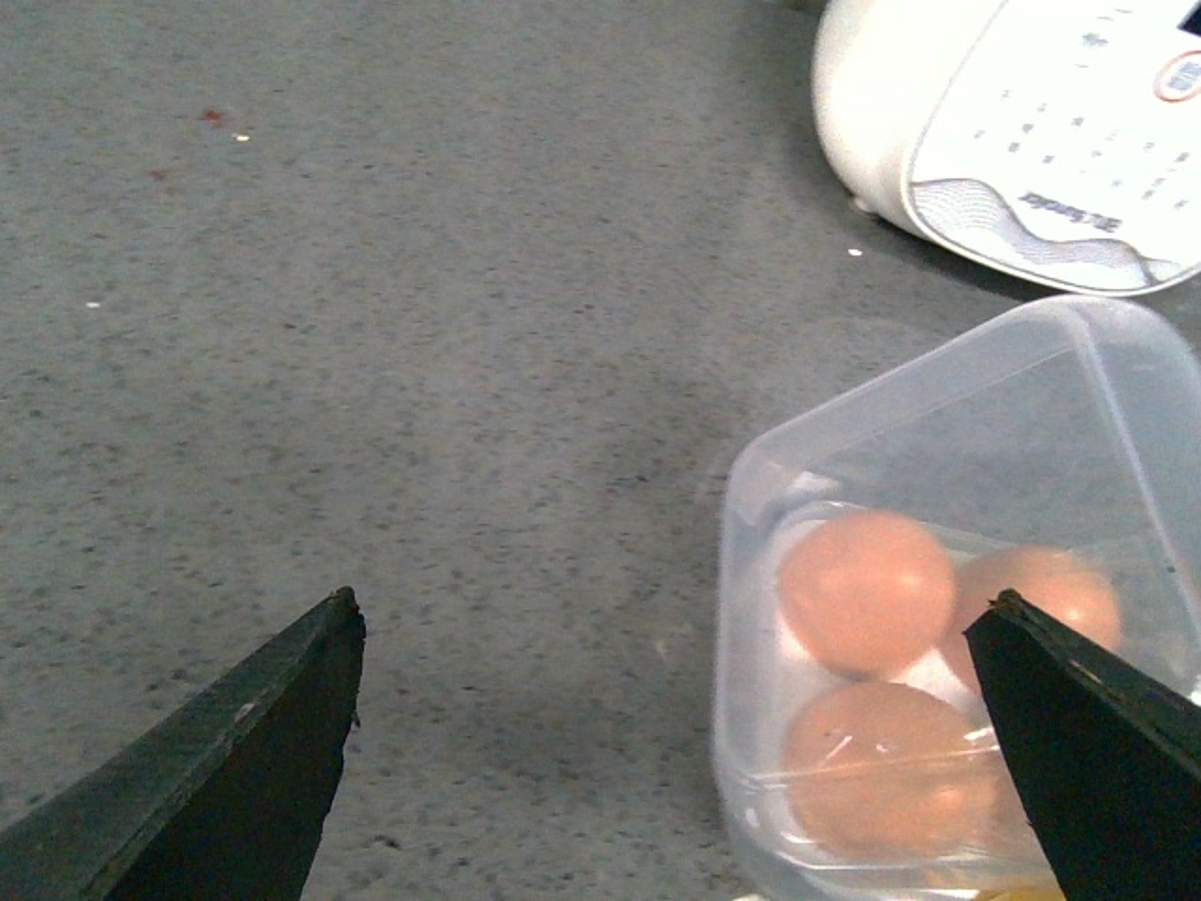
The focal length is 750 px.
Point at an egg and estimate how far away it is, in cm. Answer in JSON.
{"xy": [866, 586], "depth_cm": 17.8}
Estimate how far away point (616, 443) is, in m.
0.262
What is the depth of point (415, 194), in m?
0.320
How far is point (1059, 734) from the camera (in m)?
0.084
